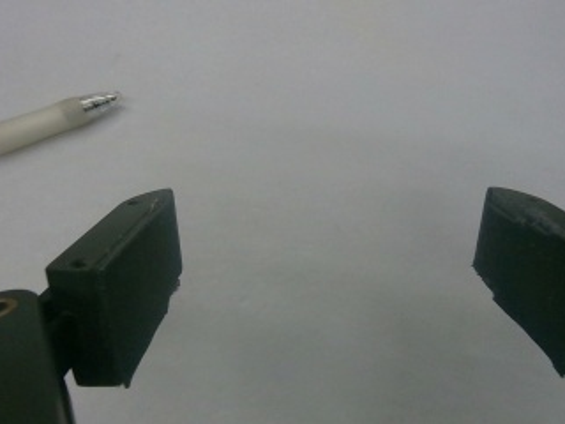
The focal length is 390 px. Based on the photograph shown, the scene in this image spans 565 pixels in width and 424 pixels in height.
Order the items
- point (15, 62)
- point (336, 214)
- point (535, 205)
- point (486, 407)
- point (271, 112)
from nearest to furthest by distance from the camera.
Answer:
1. point (535, 205)
2. point (486, 407)
3. point (336, 214)
4. point (271, 112)
5. point (15, 62)

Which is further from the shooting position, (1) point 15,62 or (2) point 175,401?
(1) point 15,62

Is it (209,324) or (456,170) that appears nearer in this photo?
(209,324)

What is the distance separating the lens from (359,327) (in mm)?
122

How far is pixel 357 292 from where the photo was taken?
0.127 meters

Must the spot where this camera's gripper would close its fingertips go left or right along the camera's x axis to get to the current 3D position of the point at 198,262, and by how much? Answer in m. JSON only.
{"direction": "left", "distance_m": 0.043}

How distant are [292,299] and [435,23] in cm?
16.3

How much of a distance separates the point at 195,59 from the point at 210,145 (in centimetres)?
5.5

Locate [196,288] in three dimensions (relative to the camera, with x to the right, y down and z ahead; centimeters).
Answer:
(-2.9, 2.6, 13.0)

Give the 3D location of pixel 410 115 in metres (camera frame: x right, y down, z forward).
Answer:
(0.056, -0.042, 0.165)

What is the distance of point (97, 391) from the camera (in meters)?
0.116

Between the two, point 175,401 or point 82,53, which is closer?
point 175,401

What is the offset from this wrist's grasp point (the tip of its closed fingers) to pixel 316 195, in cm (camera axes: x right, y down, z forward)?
(-0.1, -1.3, 3.5)

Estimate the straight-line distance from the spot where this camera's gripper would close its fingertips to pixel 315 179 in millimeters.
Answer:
43

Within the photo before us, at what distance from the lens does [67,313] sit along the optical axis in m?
0.067

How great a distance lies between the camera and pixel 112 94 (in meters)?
0.166

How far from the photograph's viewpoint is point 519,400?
0.109 meters

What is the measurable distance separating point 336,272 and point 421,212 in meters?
0.041

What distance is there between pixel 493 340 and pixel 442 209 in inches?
1.91

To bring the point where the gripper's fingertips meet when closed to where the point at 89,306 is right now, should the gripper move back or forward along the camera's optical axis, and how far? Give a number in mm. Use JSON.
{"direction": "back", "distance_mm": 46}

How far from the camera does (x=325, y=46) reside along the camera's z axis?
0.189 meters

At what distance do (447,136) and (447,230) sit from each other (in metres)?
0.045

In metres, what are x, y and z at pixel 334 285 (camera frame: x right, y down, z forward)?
(0.018, 0.025, 0.129)

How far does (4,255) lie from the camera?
13.9 centimetres

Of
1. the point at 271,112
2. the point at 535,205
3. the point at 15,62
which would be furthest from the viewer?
the point at 15,62

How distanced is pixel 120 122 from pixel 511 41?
0.628 ft

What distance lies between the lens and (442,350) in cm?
11.7
